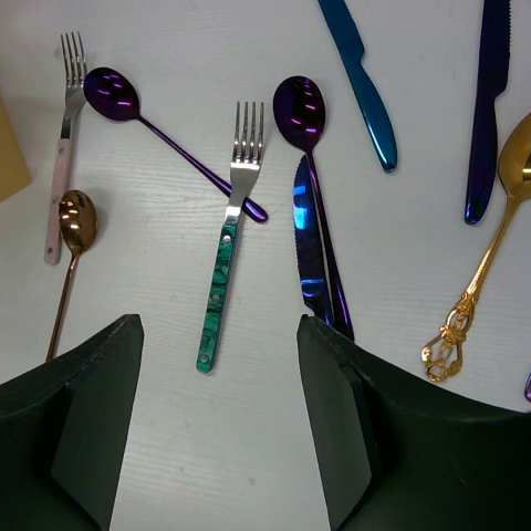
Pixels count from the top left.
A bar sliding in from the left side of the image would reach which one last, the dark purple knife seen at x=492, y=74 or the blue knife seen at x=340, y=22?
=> The dark purple knife
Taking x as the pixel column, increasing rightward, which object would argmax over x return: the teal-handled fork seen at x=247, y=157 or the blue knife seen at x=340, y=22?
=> The blue knife
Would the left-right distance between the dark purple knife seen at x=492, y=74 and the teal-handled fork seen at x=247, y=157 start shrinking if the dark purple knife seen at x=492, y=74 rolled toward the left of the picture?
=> Yes
